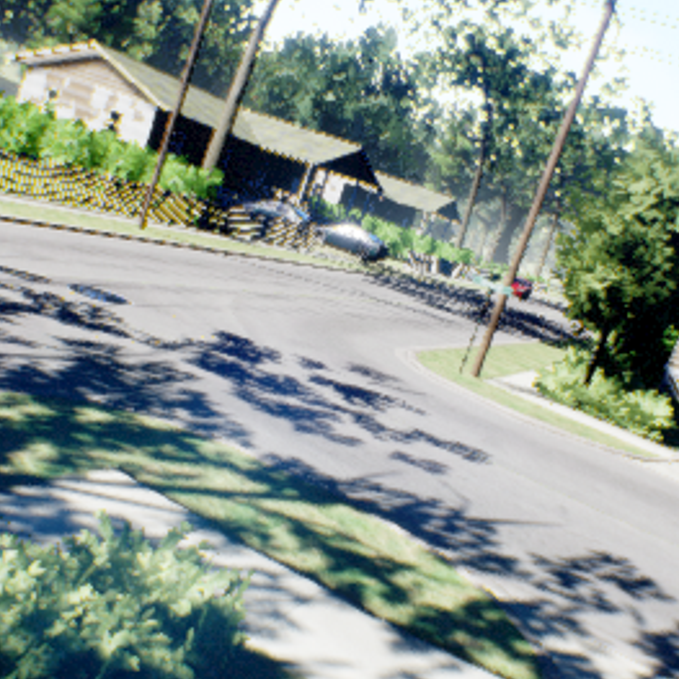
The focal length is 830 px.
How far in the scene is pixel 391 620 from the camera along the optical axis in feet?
21.4

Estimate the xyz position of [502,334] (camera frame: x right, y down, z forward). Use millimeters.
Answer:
(6597, -234, 33098)

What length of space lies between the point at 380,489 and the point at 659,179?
1234 centimetres

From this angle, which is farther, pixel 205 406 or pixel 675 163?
pixel 675 163

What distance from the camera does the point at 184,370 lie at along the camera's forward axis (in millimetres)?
11926

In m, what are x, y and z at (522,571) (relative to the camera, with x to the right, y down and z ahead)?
(1.93, 2.43, 8.68)

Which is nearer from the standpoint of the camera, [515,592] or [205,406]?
[515,592]

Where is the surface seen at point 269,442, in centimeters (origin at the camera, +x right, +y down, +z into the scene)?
(-83, 124, 1006)

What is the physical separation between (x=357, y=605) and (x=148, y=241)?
1917 centimetres

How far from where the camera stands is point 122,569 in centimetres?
454

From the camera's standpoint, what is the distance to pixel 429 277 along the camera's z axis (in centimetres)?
5210

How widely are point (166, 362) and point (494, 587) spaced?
19.7ft

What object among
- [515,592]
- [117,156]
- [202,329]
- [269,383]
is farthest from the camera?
[117,156]

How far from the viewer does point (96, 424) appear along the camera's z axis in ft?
27.9

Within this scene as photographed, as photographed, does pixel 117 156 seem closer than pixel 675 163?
No

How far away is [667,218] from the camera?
19.5 meters

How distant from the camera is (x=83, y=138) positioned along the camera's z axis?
34.0 metres

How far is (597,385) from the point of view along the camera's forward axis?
19620mm

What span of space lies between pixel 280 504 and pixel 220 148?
2842 centimetres

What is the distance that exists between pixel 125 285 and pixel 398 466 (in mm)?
8130

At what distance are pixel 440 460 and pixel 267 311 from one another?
843cm

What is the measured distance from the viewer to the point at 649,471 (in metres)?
16.0

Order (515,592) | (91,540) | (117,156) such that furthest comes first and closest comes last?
(117,156) → (515,592) → (91,540)
